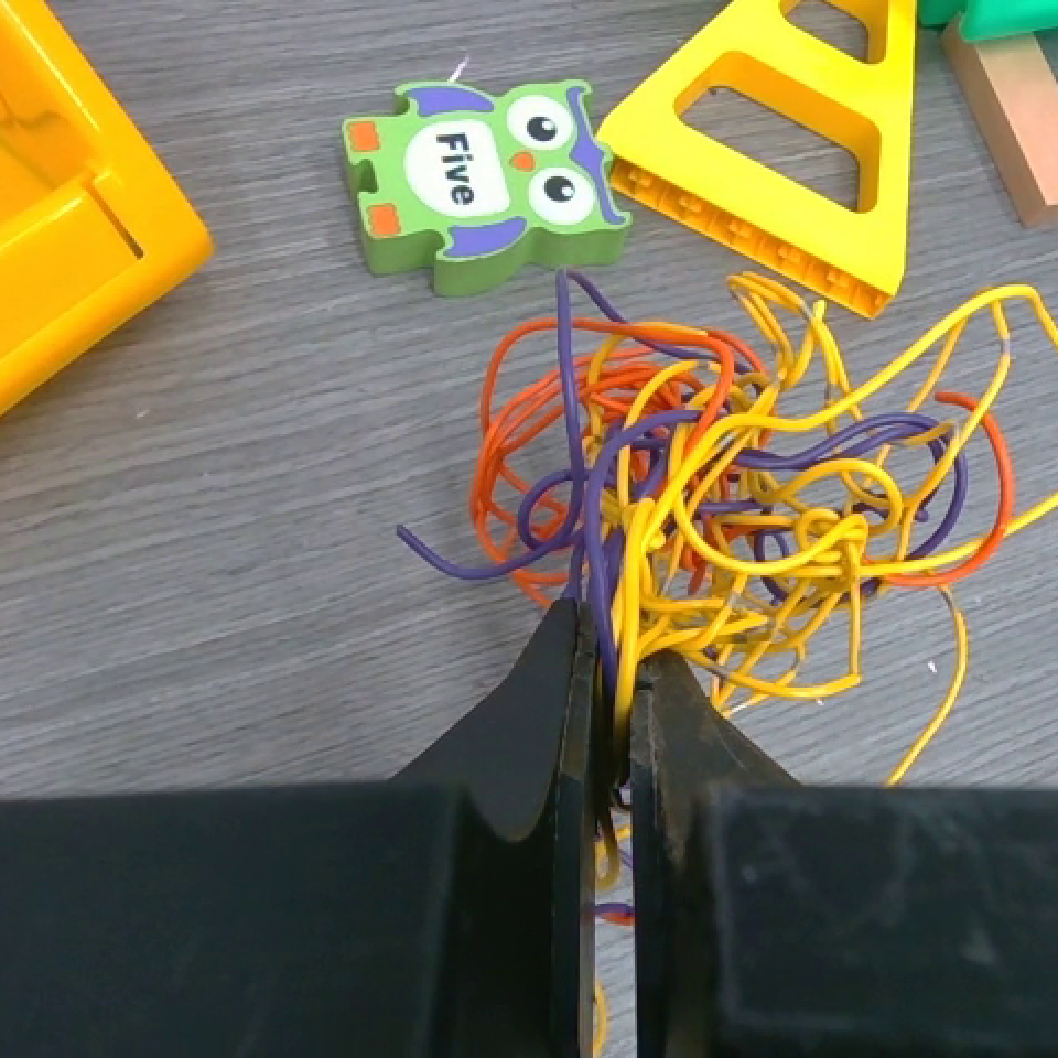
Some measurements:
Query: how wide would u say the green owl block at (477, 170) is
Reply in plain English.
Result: Maybe 2.7 inches.
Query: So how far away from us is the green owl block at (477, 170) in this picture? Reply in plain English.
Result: The depth is 9.8 inches.
